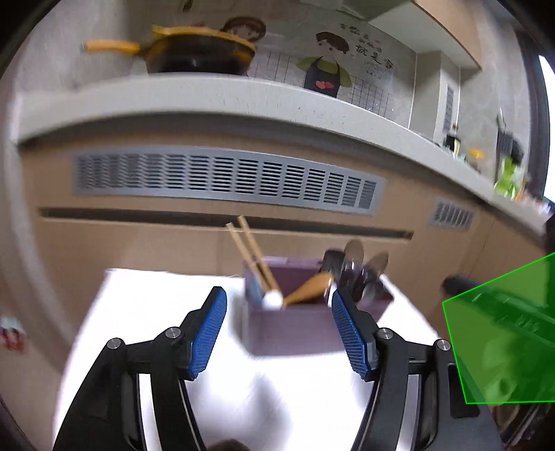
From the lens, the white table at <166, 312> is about 280mm away.
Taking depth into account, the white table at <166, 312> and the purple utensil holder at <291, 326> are 196mm apart.
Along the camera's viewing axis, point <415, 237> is 463mm out.
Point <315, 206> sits 366mm from the camera.
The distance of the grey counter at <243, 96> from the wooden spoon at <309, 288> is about 268mm.
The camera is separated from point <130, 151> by 256mm.
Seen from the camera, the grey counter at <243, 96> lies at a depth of 242mm.
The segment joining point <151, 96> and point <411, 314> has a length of 589mm.
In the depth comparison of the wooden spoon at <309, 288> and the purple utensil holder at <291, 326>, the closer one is the purple utensil holder.
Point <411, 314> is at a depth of 356mm.
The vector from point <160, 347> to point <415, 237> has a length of 561mm.
